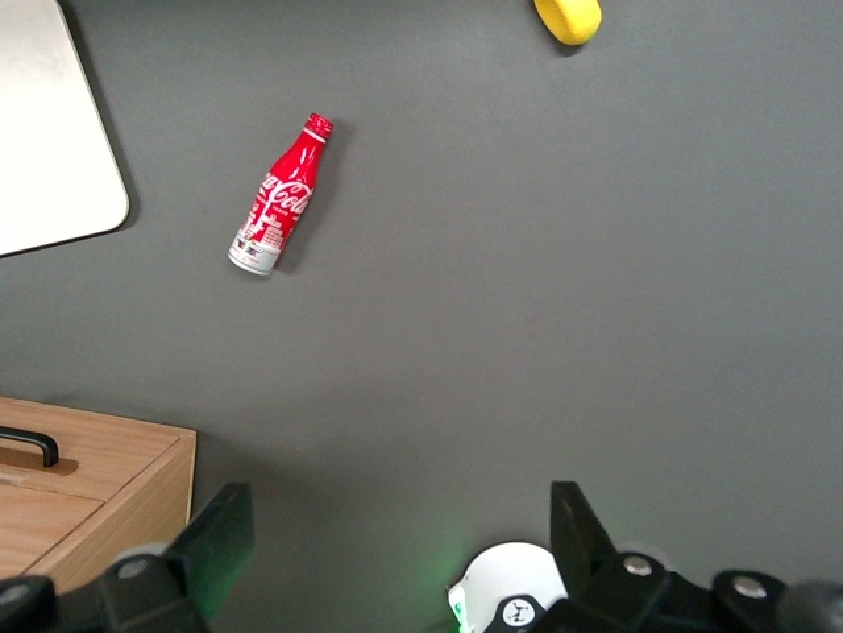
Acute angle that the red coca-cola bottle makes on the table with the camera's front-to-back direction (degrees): 29 deg
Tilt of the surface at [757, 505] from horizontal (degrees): 0 deg
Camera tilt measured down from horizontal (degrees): 77 deg
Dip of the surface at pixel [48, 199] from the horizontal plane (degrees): 0 deg
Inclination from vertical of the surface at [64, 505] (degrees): 3 deg
